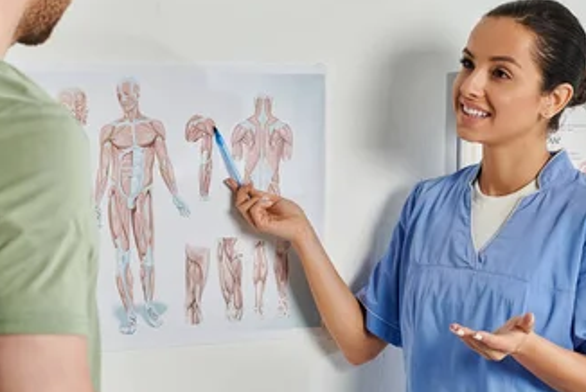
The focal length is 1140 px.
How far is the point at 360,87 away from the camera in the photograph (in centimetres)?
158

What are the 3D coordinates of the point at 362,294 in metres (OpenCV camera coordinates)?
(0.10, 0.14, 1.60)

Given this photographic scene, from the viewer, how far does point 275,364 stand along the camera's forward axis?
159cm

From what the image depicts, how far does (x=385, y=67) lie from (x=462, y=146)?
0.17 meters

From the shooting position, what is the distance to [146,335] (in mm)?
1518

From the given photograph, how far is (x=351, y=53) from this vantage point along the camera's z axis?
157 centimetres

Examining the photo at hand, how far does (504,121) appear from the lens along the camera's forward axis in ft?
4.85

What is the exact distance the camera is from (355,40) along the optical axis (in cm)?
157

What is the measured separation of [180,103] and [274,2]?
0.60 ft

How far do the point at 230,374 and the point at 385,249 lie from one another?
28 centimetres

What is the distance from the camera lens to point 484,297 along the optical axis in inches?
57.8

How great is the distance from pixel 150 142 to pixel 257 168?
0.50ft

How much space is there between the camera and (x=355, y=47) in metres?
1.57

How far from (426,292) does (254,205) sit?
255 mm

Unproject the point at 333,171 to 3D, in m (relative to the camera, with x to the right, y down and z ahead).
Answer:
(0.06, -0.03, 1.59)

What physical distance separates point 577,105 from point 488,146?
161 millimetres

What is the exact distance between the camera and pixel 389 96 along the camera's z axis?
5.26 ft

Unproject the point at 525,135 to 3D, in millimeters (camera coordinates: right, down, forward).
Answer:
(310, -80, 1507)
